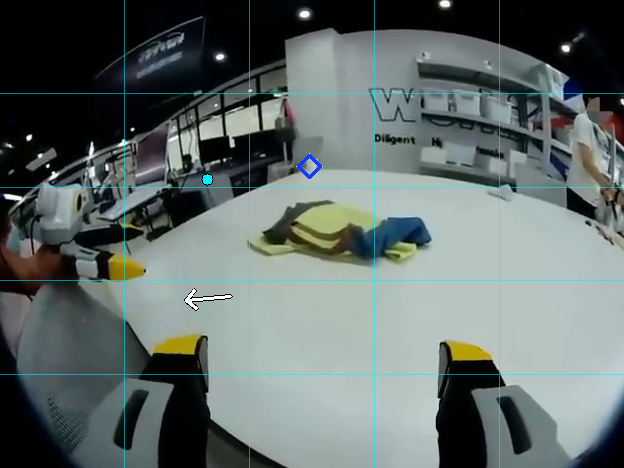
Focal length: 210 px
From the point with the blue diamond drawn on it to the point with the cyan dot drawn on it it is 168.5 centimeters.
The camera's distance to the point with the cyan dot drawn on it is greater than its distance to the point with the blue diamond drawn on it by 114.1 centimeters.
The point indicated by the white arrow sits 28.4 centimeters from the camera.
